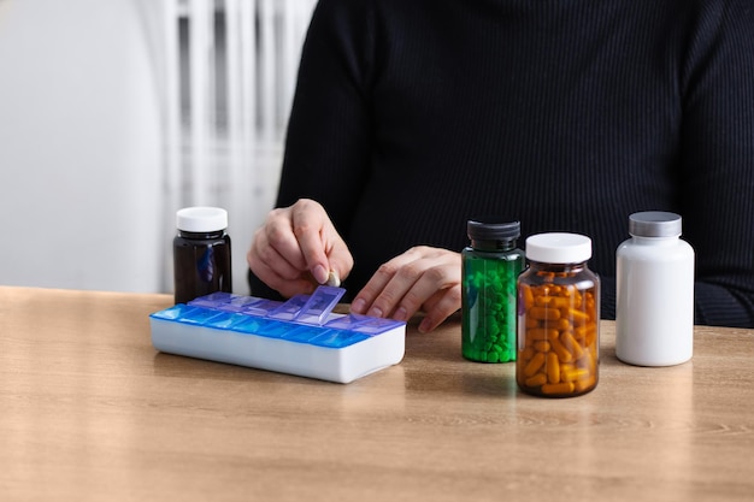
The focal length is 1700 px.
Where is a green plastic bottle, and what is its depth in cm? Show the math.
Position in the image: (490, 289)
Endpoints: (487, 361), (493, 218)
Span in the image = √((493 - 487)² + (361 - 218)²) = 143 px
True span ≈ 11.1 cm
Distance from the camera = focal length × true span / span in the image = 1700 × 11.1 / 143 = 132.0 cm
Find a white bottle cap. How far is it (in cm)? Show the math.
Position in the image: (559, 248)
Endpoints: (526, 248), (590, 248)
Span in the image = 590 - 526 = 64 px
True span ≈ 4.6 cm
Distance from the camera = focal length × true span / span in the image = 1700 × 4.6 / 64 = 122.2 cm
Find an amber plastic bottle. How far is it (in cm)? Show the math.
Position in the image: (558, 318)
Endpoints: (557, 396), (559, 234)
Span in the image = √((559 - 557)² + (396 - 234)²) = 162 px
True span ≈ 11.7 cm
Distance from the camera = focal length × true span / span in the image = 1700 × 11.7 / 162 = 122.8 cm
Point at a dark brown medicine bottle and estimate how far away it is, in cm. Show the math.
Position in the image: (201, 253)
Endpoints: (198, 296), (204, 207)
Span in the image = √((204 - 198)² + (296 - 207)²) = 89 px
True span ≈ 7.4 cm
Distance from the camera = focal length × true span / span in the image = 1700 × 7.4 / 89 = 141.3 cm
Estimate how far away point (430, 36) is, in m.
1.77
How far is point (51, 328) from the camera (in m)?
1.43
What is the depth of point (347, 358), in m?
1.26
